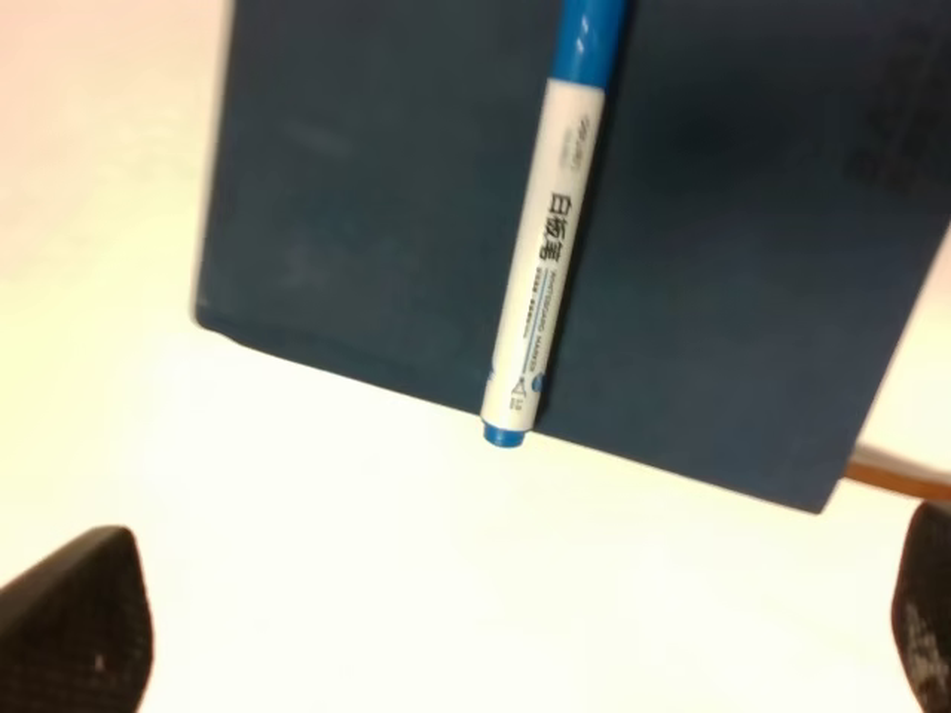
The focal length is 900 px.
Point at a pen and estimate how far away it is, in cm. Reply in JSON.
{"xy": [589, 28], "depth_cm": 23.2}
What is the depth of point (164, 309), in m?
0.31
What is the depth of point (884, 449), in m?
0.29
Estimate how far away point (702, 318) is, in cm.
26.9
